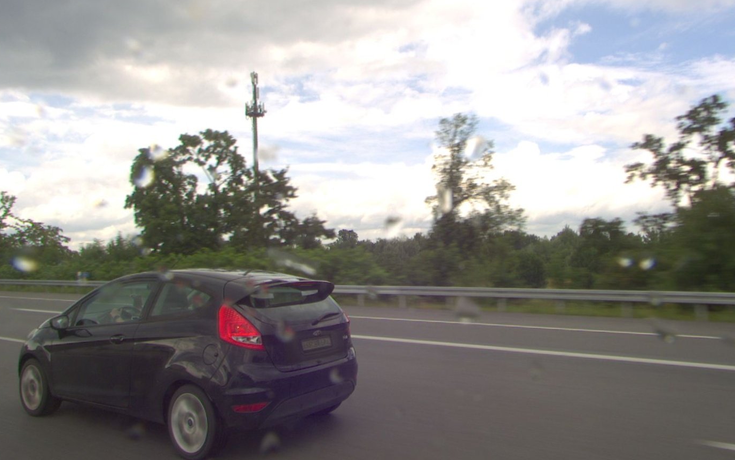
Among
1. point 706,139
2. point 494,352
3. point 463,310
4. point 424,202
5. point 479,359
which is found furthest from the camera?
point 424,202

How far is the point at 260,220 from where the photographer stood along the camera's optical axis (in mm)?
36069

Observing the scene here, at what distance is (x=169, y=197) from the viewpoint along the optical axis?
37.7m

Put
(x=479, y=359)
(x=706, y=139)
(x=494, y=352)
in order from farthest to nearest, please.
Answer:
(x=706, y=139)
(x=494, y=352)
(x=479, y=359)

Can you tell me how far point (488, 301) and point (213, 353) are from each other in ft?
60.5

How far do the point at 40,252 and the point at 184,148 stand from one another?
29073 mm

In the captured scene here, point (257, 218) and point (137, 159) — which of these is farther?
point (137, 159)

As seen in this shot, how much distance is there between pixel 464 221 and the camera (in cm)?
3852

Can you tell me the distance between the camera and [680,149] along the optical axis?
2994 centimetres

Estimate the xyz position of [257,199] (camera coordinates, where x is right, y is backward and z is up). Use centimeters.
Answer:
(-751, -3651, 199)

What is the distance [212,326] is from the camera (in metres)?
4.91

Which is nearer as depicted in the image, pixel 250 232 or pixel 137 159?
pixel 250 232

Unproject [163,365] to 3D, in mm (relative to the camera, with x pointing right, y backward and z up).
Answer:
(-1608, -4190, -1031)

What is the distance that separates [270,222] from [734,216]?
89.8 ft

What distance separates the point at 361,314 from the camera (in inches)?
143

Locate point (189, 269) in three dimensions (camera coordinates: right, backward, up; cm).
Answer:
(-1019, -3063, -220)

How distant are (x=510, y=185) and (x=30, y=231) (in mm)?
50983

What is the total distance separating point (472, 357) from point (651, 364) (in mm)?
2719

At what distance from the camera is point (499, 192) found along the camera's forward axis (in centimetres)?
3849

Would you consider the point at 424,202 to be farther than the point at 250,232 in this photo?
Yes

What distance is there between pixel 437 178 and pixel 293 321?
3938 centimetres

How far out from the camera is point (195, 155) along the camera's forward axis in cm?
4526

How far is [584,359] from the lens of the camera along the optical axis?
811cm
